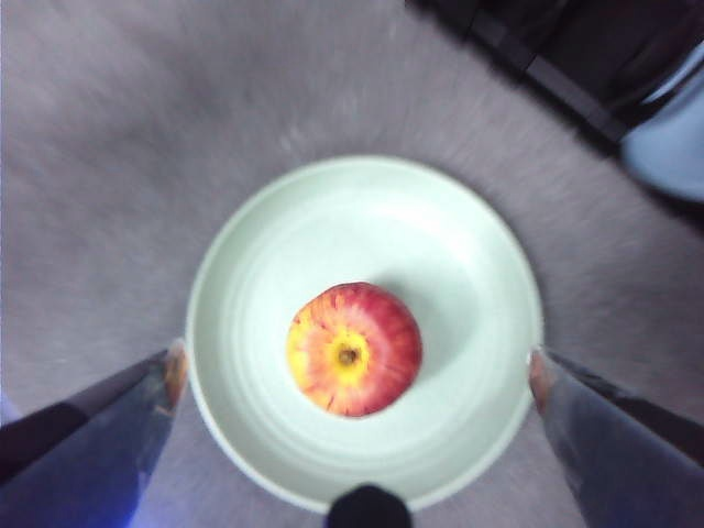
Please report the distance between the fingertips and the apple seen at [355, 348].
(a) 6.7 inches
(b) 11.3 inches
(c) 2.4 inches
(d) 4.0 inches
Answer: (d) 4.0 inches
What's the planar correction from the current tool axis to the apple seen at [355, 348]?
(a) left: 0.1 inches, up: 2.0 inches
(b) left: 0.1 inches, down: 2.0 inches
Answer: (b) left: 0.1 inches, down: 2.0 inches
